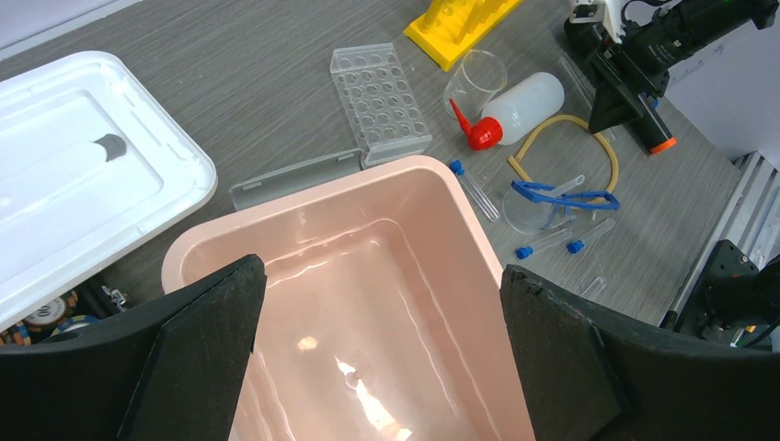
Tell me the sideways offset of the white lid at (93, 195) relative to the end effector. Measure in centimetres.
25.2 cm to the left.
How far does the white lid at (93, 195) lie from the point of view of this shot in centimetres?
Approximately 34.0 cm.
What forward advance puts the fingertips level with the glossy pink tub at (383, 365) in centimetres?
Approximately 6.0 cm.
